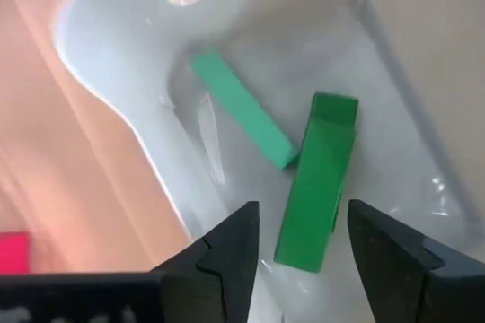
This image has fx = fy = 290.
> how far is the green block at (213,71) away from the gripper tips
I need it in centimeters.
Approximately 9.1 cm.
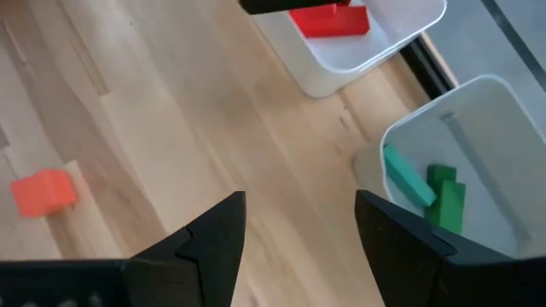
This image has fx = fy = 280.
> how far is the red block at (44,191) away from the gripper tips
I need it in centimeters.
Approximately 24.1 cm.
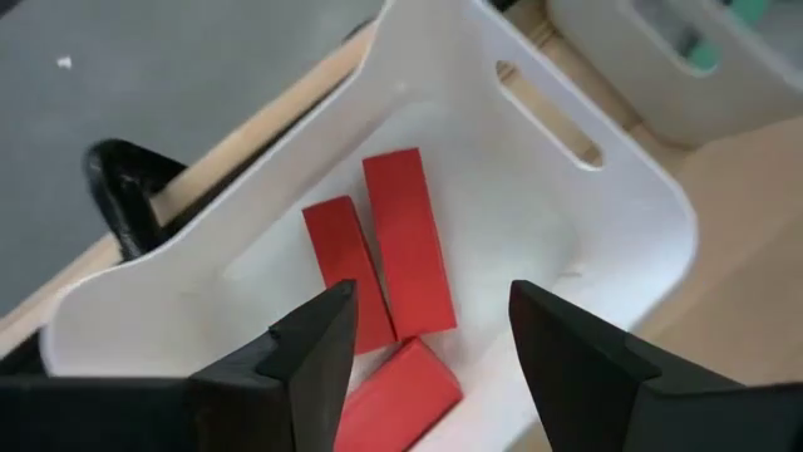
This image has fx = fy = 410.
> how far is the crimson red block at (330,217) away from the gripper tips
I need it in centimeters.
Approximately 10.6 cm.
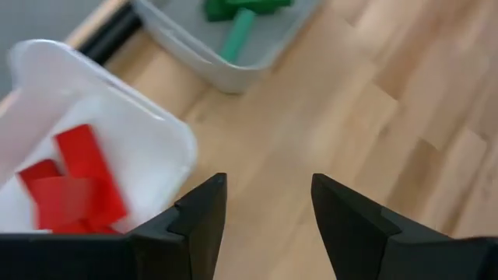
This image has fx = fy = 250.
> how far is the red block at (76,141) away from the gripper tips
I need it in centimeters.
Approximately 19.7 cm.
